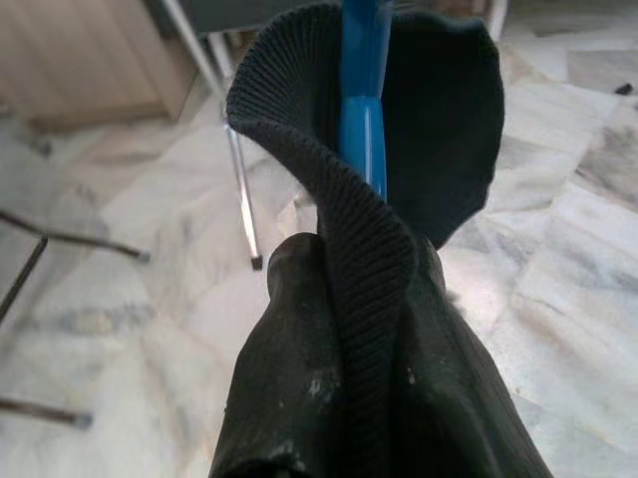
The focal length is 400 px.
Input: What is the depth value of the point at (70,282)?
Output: 37.2 inches
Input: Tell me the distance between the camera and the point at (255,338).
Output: 2.4 inches
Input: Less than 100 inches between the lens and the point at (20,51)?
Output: yep
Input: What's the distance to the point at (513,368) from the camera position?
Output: 27.0 inches
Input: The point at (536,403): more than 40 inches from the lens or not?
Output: nope
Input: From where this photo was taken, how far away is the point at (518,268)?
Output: 31.0 inches
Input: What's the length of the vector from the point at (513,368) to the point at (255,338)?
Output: 29.2 inches
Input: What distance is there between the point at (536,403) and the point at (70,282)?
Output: 39.7 inches
